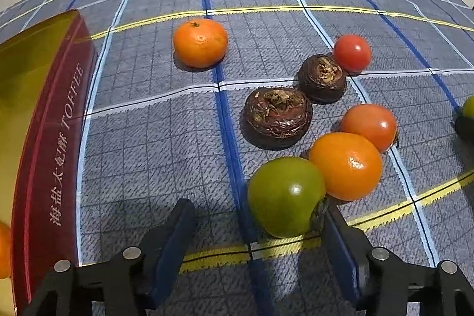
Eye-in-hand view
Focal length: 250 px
If you stood in front of the camera looking at it, would the orange tomato at x=348, y=161 be on your left?
(A) no
(B) yes
=> (B)
Tearing strips off a print of this image starting at its top, which of the dark brown fruit at x=277, y=115 or the green tomato at x=284, y=190 is torn away first?
(A) the green tomato
(B) the dark brown fruit
=> (B)
